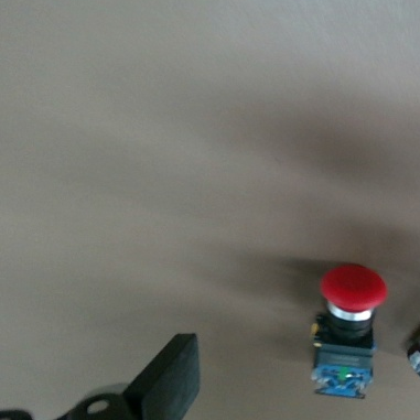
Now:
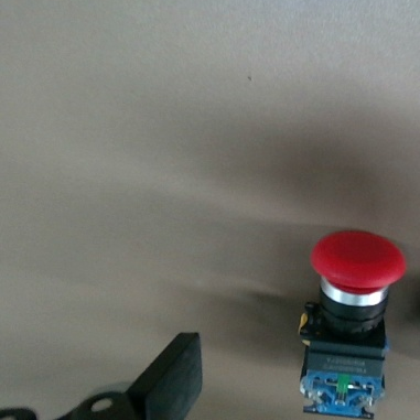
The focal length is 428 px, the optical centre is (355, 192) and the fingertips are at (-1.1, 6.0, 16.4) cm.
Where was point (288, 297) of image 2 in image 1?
[301, 307]
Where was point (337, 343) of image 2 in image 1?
[339, 345]
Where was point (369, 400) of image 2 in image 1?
[362, 385]
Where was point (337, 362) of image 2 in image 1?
[339, 358]
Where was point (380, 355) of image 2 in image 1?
[369, 353]
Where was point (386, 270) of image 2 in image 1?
[373, 296]
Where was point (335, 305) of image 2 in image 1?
[337, 320]
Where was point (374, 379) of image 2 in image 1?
[365, 370]
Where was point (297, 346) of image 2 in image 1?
[309, 346]
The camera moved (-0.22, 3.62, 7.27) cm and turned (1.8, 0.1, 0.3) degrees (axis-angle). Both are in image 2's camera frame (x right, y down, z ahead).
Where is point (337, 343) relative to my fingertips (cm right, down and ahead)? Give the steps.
Match in image 1: (339, 345)
Lens distortion: small, but the shift is too small to rely on once the turn is undone
Depth by eye: about 17.5 cm
Right of the camera = (x - centre x) * depth / focal length = (337 - 355) * 17.5 / 428 = -0.7 cm
Down from the camera = (y - centre y) * depth / focal length = (343 - 192) * 17.5 / 428 = 6.2 cm
Offset = (right, down, depth) - fingertips = (-0.7, 6.2, 17.5) - (-1.1, 6.0, 16.4) = (0.4, 0.2, 1.1) cm
Between the fingers? maybe
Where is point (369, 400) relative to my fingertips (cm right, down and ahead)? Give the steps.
Match in image 1: (362, 385)
Lens distortion: small
Corrected for the turn = (362, 385) rotated by (-1.8, -0.1, -0.3) degrees = (362, 401)
Disparity in x = 362 - 369 = -7 px, too small to triangulate
Depth by eye: about 18.4 cm
Right of the camera = (x - centre x) * depth / focal length = (369 - 355) * 18.4 / 428 = 0.6 cm
Down from the camera = (y - centre y) * depth / focal length = (400 - 192) * 18.4 / 428 = 8.9 cm
Offset = (right, down, depth) - fingertips = (0.6, 8.9, 18.4) - (-1.1, 6.0, 16.4) = (1.7, 2.9, 2.0) cm
Between the fingers? no
